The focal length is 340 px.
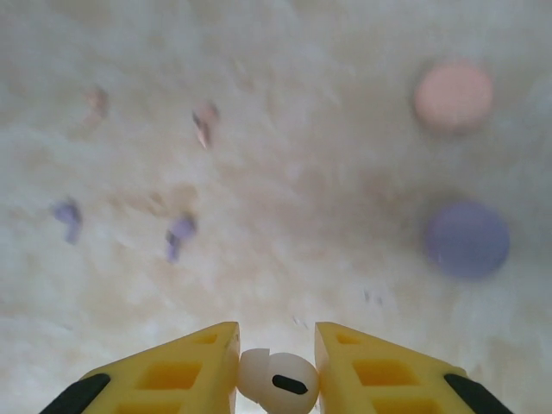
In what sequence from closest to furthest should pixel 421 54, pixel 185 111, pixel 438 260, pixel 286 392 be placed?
pixel 286 392, pixel 438 260, pixel 421 54, pixel 185 111

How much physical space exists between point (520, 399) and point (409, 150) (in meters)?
0.17

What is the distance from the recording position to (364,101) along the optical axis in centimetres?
25.2

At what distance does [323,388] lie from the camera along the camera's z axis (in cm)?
8.1

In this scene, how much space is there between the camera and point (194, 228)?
0.26 m

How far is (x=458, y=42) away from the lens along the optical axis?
9.72 inches

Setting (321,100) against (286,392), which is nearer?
(286,392)

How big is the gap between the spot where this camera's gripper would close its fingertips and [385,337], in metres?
0.15

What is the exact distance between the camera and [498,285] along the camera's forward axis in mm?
213

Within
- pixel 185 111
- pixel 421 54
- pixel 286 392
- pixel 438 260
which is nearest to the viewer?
pixel 286 392

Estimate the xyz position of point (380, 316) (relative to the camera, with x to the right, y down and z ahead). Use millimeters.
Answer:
(69, 69, 222)

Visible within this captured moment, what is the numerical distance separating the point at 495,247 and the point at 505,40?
15.3cm

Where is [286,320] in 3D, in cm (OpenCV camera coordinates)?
(0.7, 7.5, 23.2)

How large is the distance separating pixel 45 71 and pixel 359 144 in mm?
294

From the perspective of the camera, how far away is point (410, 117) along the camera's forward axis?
0.24 m

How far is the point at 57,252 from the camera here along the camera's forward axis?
0.898 ft

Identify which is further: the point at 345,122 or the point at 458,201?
the point at 345,122

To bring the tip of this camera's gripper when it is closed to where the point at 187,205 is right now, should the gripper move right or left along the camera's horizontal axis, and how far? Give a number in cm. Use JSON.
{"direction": "left", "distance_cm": 6.9}

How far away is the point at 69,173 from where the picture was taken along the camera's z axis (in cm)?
28.6

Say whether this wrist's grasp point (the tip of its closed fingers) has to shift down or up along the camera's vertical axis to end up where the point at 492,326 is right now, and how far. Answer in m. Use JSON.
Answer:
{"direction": "down", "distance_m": 0.037}

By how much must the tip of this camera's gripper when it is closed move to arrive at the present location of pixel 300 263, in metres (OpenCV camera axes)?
(0.016, 0.002, 0.145)

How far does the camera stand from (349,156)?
246 mm

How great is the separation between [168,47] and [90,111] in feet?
0.29

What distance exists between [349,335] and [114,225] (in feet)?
0.79

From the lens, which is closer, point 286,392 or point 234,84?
point 286,392

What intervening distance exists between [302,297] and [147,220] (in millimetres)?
134

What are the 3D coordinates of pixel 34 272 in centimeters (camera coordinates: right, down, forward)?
(-19.8, 5.0, 27.4)
